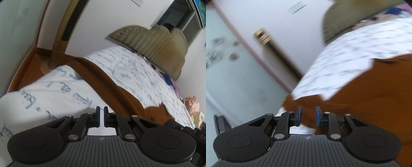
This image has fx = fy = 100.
Say the depth of the garment at x=366, y=102. Report lengths in centimeters.
17.6 cm, roughly.
I need to know which of pixel x=344, y=79 and pixel x=262, y=15 is farther from the camera.
Pixel x=262, y=15 is the farther one.
Find how much deeper pixel x=371, y=104 is than pixel x=354, y=120 in this image. Report lengths in centimeters.
Just about 8.4 cm.
What's the range from the camera to pixel x=375, y=97? Report lengths in centimeters.
Looks like 17.2 cm.
depth of pixel x=278, y=28
Report lengths in centimeters.
90.2 cm or so.
What is the depth value of pixel x=251, y=96? Report lengths in centimeters.
Looks like 70.1 cm.
Please determine how far apart pixel x=371, y=104 and the garment at x=366, y=102 are. Report lengths in centimeters.
It's about 1.1 cm.
